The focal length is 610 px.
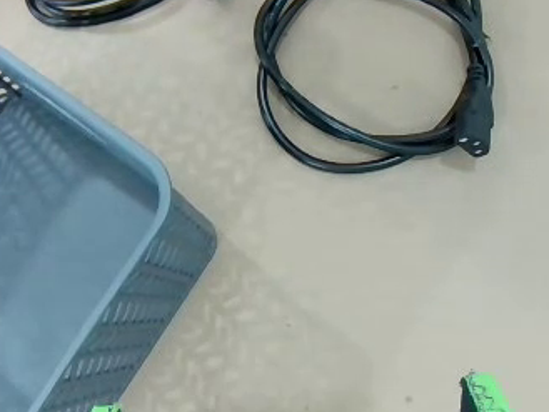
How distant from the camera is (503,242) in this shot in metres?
0.35

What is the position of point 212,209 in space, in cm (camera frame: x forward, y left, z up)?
(38.8, 4.0, -0.2)

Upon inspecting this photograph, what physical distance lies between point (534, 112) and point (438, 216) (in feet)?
0.32

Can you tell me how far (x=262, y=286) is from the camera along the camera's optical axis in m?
0.37

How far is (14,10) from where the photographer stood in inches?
17.54

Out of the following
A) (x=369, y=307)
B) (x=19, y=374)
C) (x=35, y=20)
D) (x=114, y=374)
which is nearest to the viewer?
(x=114, y=374)

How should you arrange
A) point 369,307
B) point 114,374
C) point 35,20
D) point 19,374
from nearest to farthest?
point 114,374 → point 369,307 → point 19,374 → point 35,20

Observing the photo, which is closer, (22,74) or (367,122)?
(22,74)

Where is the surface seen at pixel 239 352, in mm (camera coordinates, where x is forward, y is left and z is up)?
(368, 22, -91)

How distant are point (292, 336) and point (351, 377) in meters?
0.04

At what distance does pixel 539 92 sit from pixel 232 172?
0.21 meters

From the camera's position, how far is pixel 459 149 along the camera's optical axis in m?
0.37

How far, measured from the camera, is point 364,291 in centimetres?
36.3

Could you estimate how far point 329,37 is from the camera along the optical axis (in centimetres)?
39.7

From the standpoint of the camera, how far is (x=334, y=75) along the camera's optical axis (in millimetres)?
391

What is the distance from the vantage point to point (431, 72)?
382mm

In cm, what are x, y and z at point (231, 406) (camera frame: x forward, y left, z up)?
(36.3, 2.8, -12.5)

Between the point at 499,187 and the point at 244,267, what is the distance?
0.17m

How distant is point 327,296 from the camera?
1.201ft

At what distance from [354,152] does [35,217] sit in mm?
224

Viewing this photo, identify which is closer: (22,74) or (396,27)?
(22,74)

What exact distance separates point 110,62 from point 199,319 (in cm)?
19.5
